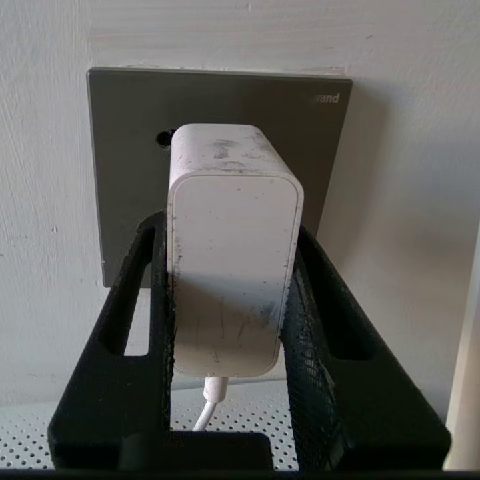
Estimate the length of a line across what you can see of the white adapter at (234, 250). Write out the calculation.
Physical span ~ 2.9 cm
Opposite edges: (167, 246), (294, 255)
Span in the image = sqrt((294 - 167)**2 + (255 - 246)**2) = 127 px
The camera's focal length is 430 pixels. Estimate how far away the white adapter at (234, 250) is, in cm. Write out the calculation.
Depth = focal length * physical span / span in the image = 430 * 2.9 / 127 = 9.8 cm
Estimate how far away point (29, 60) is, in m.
0.15
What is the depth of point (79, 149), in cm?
16.5
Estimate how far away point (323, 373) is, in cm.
7.4
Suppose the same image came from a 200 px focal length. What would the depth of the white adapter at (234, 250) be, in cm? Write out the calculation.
Depth = focal length * physical span / span in the image = 200 * 2.9 / 127 = 4.6 cm
